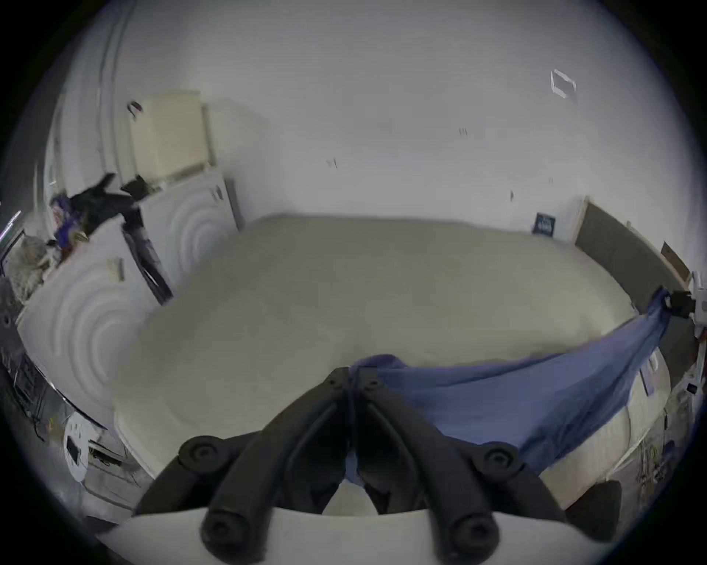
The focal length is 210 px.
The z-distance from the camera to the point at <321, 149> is 89.1 centimetres.
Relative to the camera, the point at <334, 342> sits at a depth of 42.4 centimetres.
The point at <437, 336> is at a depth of 42.3 centimetres.
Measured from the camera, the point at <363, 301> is 51.8 centimetres away.
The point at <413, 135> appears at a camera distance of 79.1 centimetres.
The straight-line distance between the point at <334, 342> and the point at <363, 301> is 13.8 centimetres.
